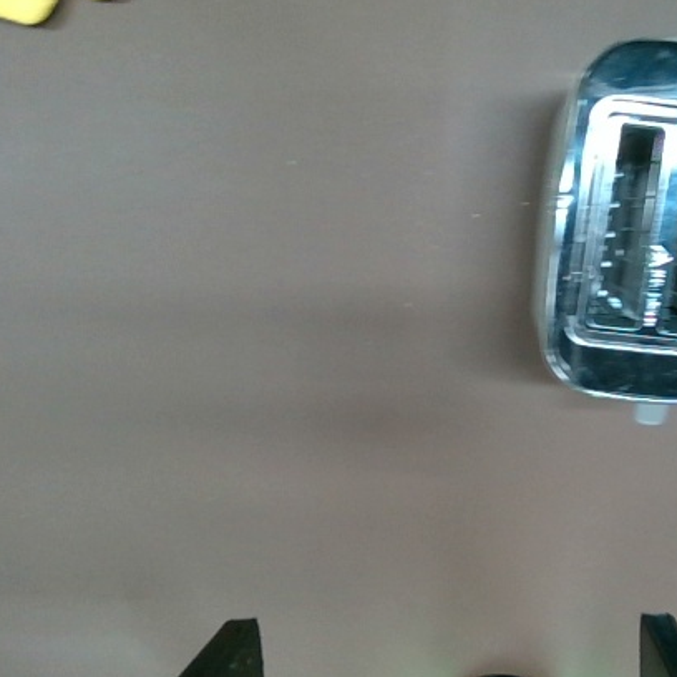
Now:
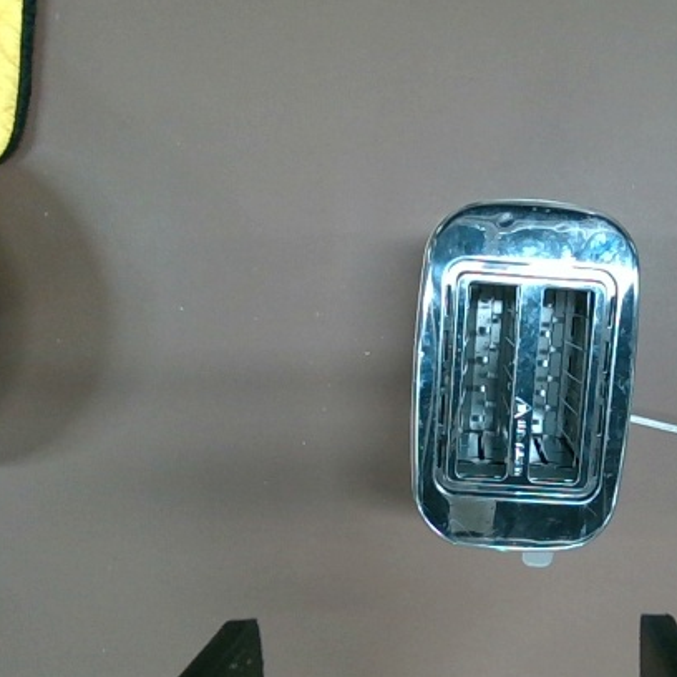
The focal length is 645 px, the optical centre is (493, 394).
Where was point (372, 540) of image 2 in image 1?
[471, 403]
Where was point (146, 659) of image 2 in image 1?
[253, 508]
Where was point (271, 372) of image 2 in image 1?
[380, 232]
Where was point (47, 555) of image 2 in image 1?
[161, 405]
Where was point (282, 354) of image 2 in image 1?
[392, 213]
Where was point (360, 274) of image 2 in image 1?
[474, 132]
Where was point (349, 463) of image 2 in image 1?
[453, 327]
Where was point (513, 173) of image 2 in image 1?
[638, 27]
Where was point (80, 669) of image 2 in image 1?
[192, 514]
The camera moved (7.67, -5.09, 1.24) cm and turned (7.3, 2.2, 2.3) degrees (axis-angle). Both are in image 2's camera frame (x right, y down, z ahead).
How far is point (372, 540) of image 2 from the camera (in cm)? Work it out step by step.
In image 1: (471, 403)
Lens distortion: small
Corrected for the turn = (471, 403) rotated by (-7.3, -2.2, -2.3) degrees = (448, 487)
Parallax in x = 448 - 372 = 76 px
Pixels from centre = 448 - 493 = -45 px
Depth = (focal length * move right - pixels from centre * move ahead) / parallax = (645 * 7.67 - (-45) * 1.24) / 76 = (4947.15 - (-55.8)) / 76 = 5002.95 / 76 = 65.8 cm
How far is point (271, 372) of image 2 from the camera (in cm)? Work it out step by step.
In image 1: (380, 232)
Lens distortion: small
Corrected for the turn = (380, 232) rotated by (-7.3, -2.2, -2.3) degrees = (352, 321)
Parallax in x = 352 - 271 = 81 px
Pixels from centre = 352 - 493 = -141 px
Depth = (focal length * move right - pixels from centre * move ahead) / parallax = (645 * 7.67 - (-141) * 1.24) / 81 = (4947.15 - (-174.84)) / 81 = 5121.99 / 81 = 63.2 cm
